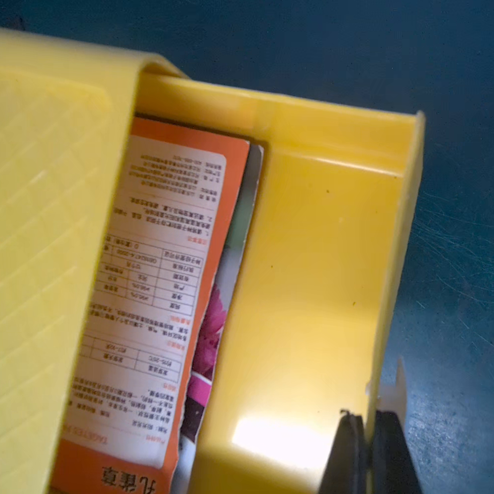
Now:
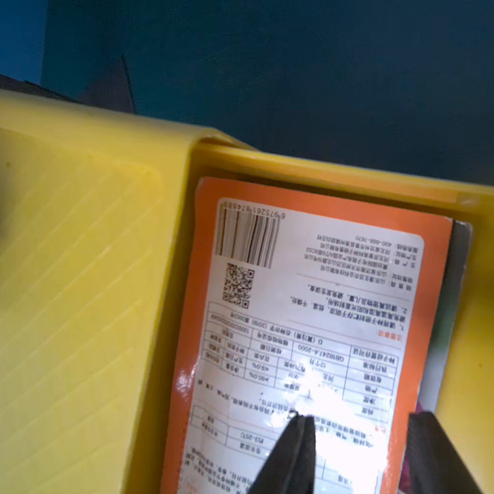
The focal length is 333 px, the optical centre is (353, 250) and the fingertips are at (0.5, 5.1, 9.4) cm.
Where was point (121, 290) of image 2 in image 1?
[59, 213]
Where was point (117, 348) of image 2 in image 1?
[56, 270]
